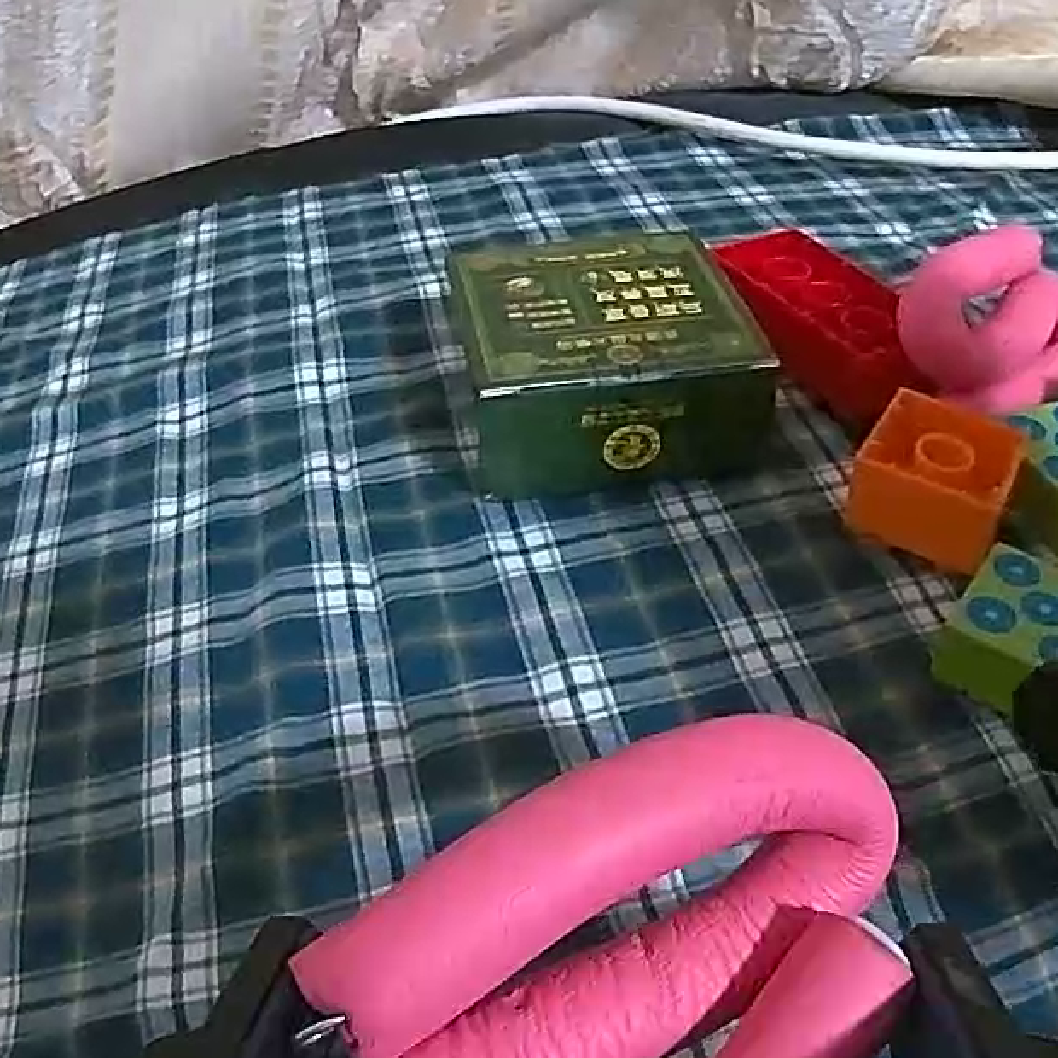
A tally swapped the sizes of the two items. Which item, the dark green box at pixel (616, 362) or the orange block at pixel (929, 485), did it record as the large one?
The orange block.
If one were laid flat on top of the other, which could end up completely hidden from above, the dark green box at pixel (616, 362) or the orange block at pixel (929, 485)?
The orange block.
